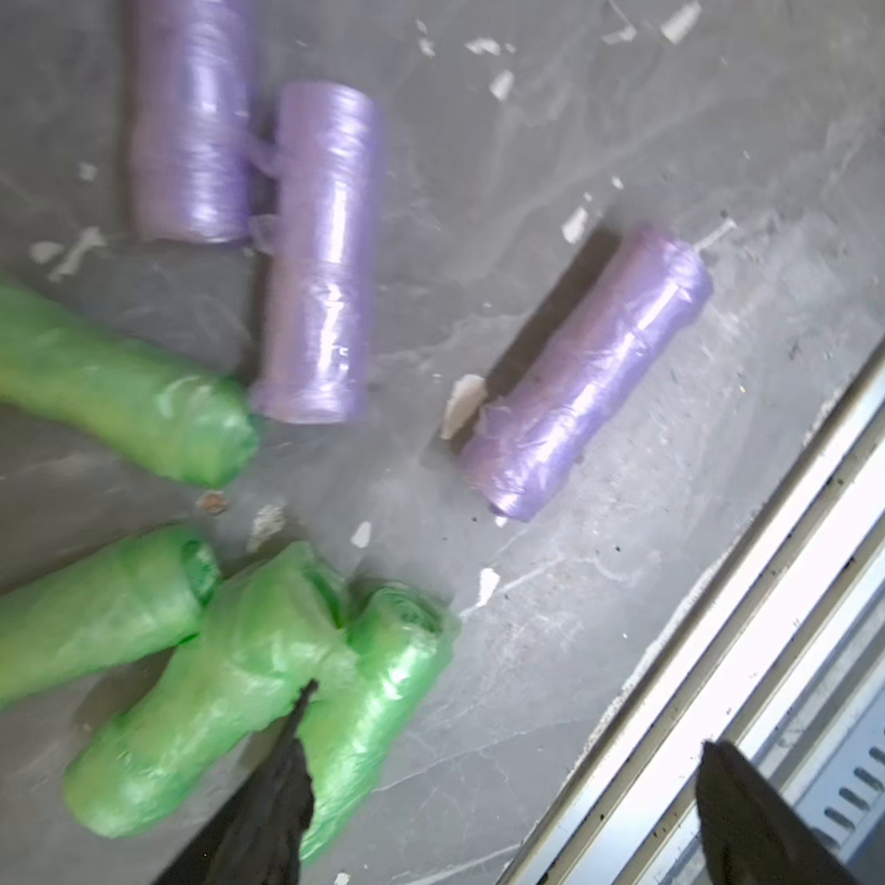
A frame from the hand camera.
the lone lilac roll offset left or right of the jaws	Right: 3 centimetres.
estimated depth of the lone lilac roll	19 centimetres.
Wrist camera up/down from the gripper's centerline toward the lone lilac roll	Up.
